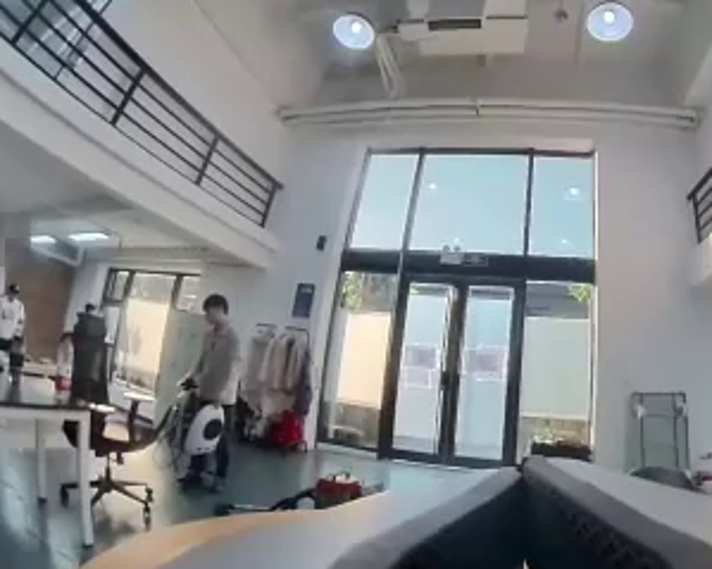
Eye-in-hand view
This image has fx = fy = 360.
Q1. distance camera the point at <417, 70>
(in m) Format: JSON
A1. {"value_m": 4.93}

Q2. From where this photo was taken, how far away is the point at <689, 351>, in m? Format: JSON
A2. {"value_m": 2.59}

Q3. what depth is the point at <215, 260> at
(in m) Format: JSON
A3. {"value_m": 5.61}

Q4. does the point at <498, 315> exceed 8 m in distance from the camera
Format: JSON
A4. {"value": false}

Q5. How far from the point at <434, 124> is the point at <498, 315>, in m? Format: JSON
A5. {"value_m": 2.81}

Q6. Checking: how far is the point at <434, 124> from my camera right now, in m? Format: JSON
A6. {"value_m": 4.78}

